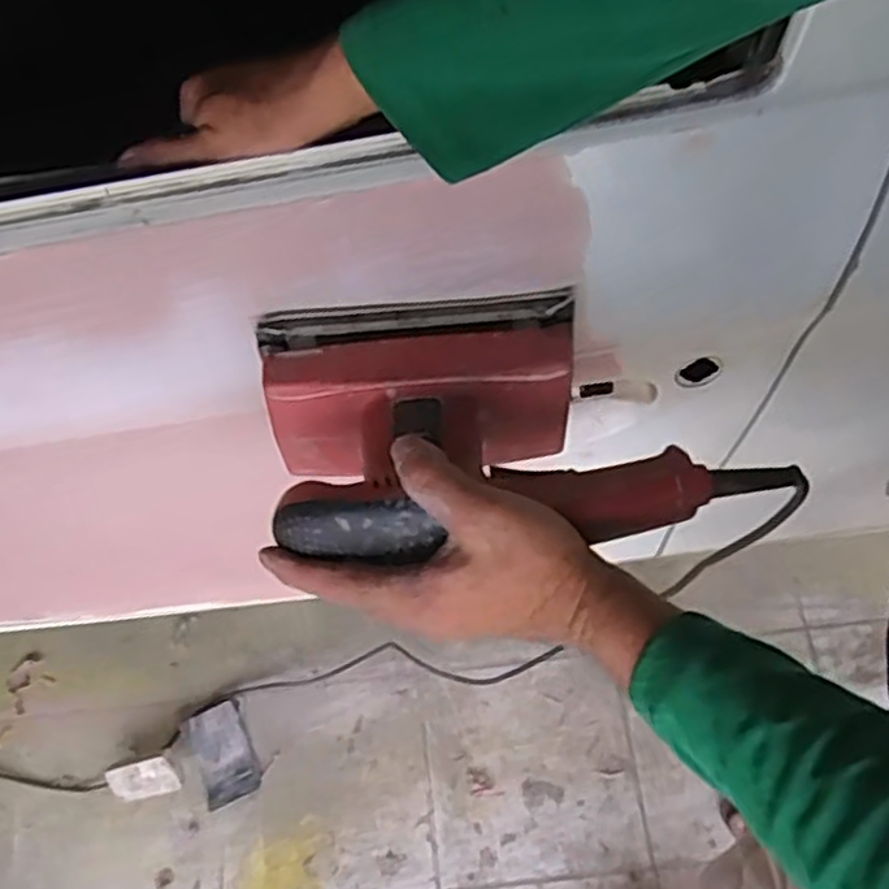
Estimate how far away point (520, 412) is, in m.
0.443
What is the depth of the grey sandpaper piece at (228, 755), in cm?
126.3
